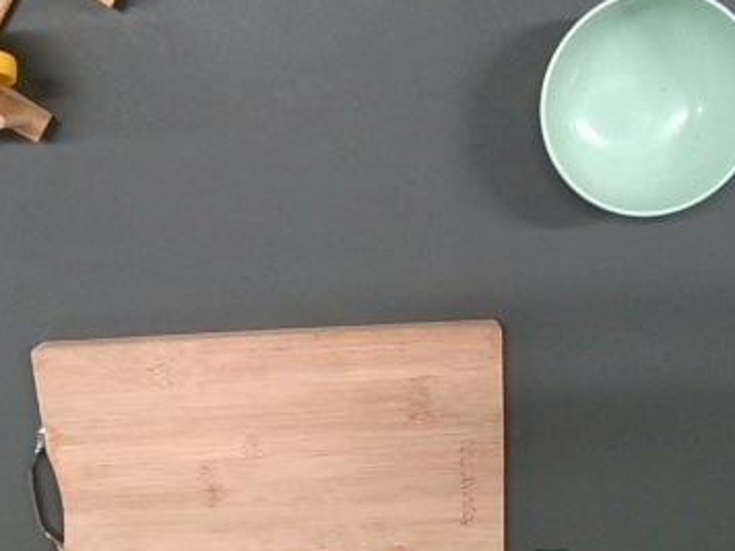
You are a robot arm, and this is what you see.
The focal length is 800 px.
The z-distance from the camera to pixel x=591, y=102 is 52 cm.
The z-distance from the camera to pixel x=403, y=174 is 55 cm.
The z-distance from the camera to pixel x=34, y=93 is 53 cm.
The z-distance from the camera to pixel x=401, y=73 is 53 cm.
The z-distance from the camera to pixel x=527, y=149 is 54 cm.
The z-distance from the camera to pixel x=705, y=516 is 60 cm.
